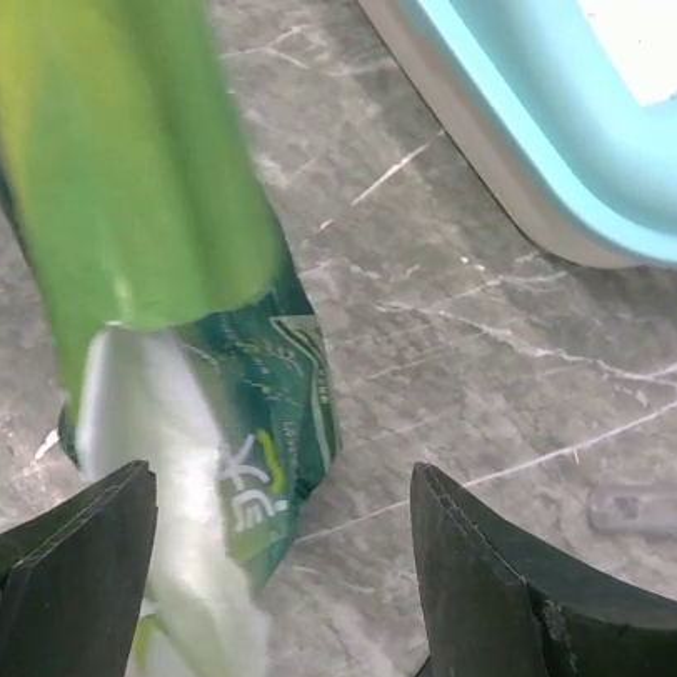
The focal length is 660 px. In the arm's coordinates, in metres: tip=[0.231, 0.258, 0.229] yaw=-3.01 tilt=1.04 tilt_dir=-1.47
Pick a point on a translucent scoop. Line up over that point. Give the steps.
Translucent scoop: at (664, 507)
Spot straight below the gripper: (280, 489)
Gap right in the image ≈ 0.221 m
Gap up in the image ≈ -0.006 m
Image right, in the arm's axes = (cos(yaw), sin(yaw)) = (cos(-3.01), sin(-3.01)) = (-0.991, -0.131)
Image up, in the arm's axes = (-sin(yaw), cos(yaw)) = (0.131, -0.991)
Move = gap right × image right + gap up × image up = 0.221 × (-0.991, -0.131) + (-0.006) × (0.131, -0.991) = (-0.220, -0.023) m
Target = tip + move = (0.231, 0.258) + (-0.220, -0.023) = (0.011, 0.235) m
Length of the move = √((-0.220)² + (-0.023)²) = 0.221 m
Lined up before moving (within 0.02 m)? 0.221 ≥ 0.02, so no
